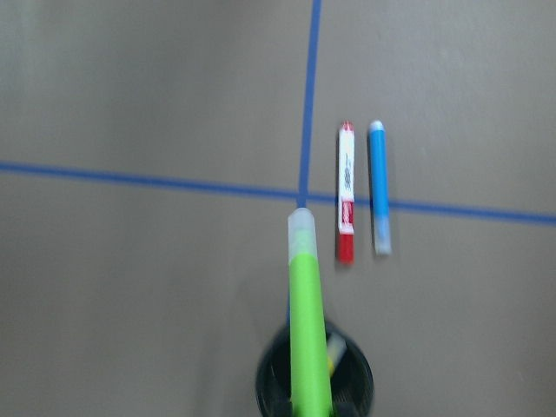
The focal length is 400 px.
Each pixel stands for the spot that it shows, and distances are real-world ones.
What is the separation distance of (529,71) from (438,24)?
0.11 m

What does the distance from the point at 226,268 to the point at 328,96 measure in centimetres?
21.8

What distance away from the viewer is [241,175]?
0.44 metres

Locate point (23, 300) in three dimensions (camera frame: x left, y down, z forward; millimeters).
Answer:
(272, 100, 428)

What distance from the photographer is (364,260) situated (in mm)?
416

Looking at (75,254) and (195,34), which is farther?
(195,34)

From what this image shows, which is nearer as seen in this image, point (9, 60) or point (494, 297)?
point (494, 297)

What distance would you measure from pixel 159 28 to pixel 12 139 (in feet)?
0.69

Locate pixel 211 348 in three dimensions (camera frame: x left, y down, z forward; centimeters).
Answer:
(6.8, 14.5, 41.0)

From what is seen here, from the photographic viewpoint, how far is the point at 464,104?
1.424ft

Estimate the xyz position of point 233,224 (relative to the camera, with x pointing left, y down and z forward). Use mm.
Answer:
(48, 19, 429)

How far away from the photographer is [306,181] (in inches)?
16.99

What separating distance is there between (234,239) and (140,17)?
0.28m

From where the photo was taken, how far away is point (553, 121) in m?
0.43

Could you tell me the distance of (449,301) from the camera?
0.41m

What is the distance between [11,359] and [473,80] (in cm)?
57.7

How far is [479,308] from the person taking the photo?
40.3 centimetres

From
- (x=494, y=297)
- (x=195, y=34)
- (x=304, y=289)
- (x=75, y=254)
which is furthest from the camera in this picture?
(x=195, y=34)

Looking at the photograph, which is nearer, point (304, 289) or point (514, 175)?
point (304, 289)

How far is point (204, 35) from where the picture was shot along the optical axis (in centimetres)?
46.2

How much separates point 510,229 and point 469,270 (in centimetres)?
6.1

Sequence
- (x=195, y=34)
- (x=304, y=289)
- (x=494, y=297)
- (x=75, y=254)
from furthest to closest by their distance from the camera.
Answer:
(x=195, y=34), (x=75, y=254), (x=494, y=297), (x=304, y=289)

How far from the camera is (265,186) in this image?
433 mm
